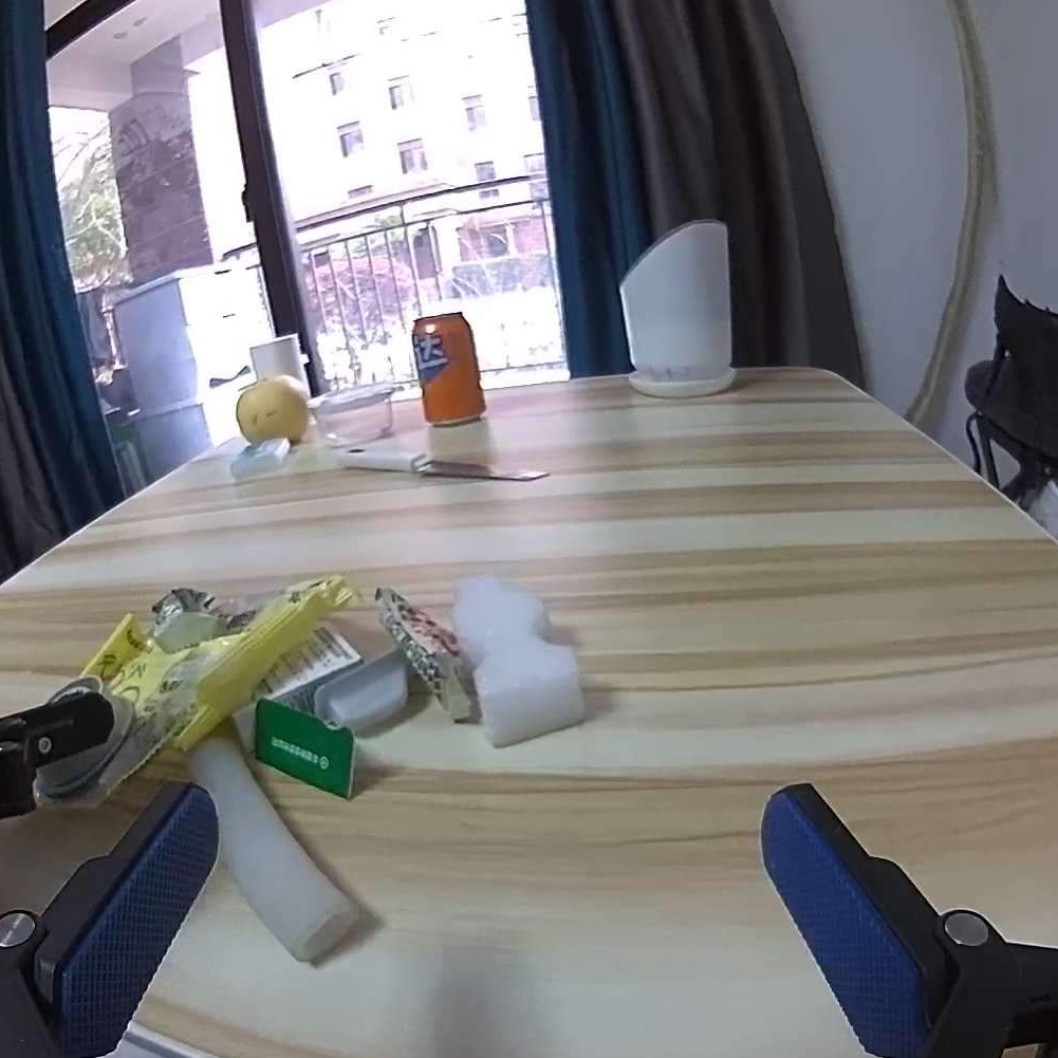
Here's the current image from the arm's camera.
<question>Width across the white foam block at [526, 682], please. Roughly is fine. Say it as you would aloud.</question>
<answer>three centimetres</answer>
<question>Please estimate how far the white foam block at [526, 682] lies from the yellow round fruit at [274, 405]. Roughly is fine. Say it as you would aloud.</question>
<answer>fifty-seven centimetres</answer>
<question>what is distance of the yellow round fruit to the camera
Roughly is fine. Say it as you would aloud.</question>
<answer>sixty-six centimetres</answer>
